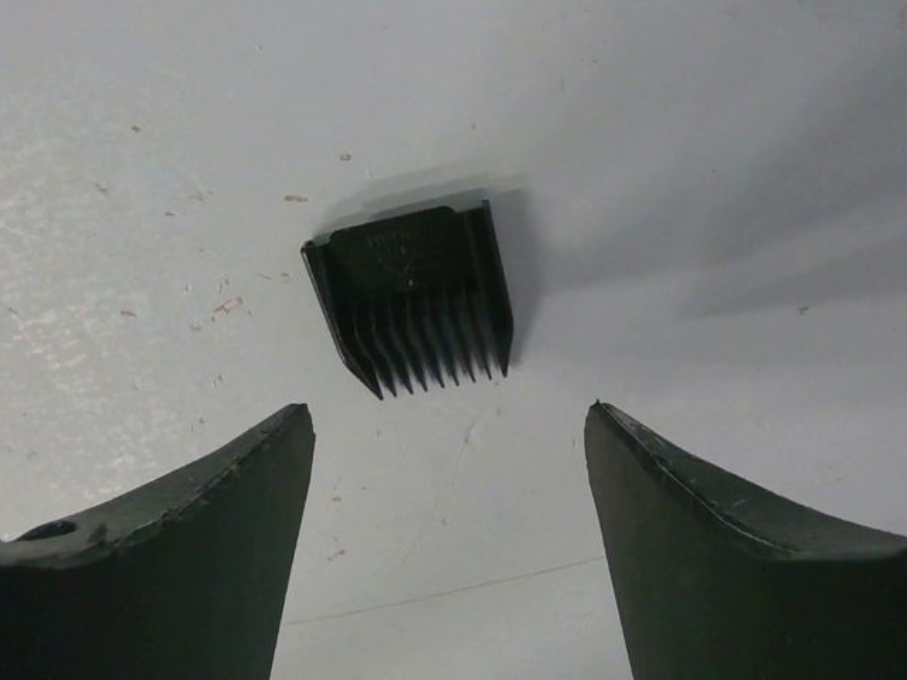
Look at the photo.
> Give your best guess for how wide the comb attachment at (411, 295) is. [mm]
about 49mm
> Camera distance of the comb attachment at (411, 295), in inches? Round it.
about 6in
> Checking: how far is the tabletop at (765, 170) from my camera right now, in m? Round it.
about 0.15m
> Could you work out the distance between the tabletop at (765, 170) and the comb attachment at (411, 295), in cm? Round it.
about 9cm
